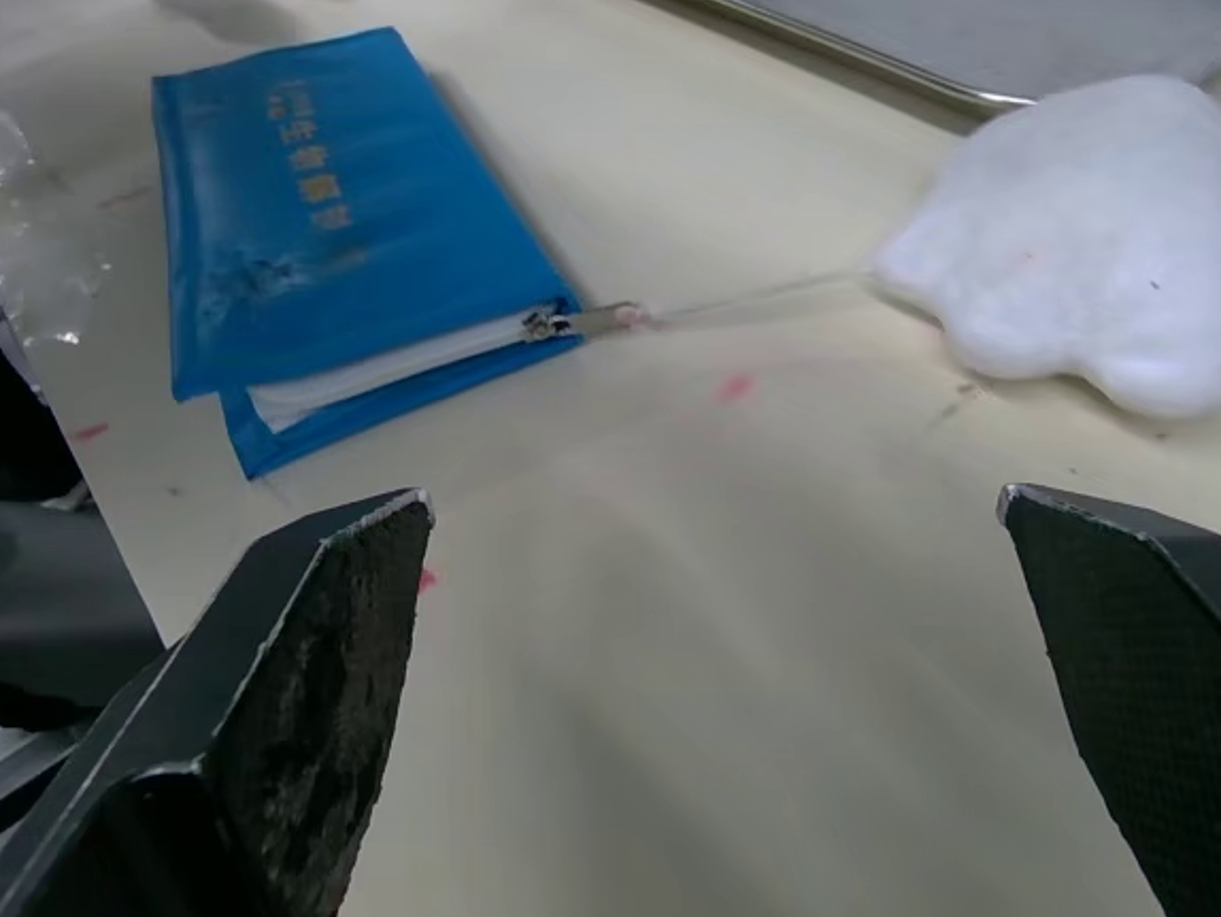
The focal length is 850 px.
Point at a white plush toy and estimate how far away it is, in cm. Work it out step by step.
Location: (1096, 239)
Edges: (1014, 378), (1220, 112)
Apparent size = √((1220 - 1014)² + (378 - 112)²) = 336 px
Actual size ≈ 6.8 cm
Distance = focal length · actual size / apparent size = 850 · 6.8 / 336 = 17.2 cm
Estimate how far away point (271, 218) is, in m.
0.22
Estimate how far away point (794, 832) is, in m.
0.13
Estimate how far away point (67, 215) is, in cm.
27.3
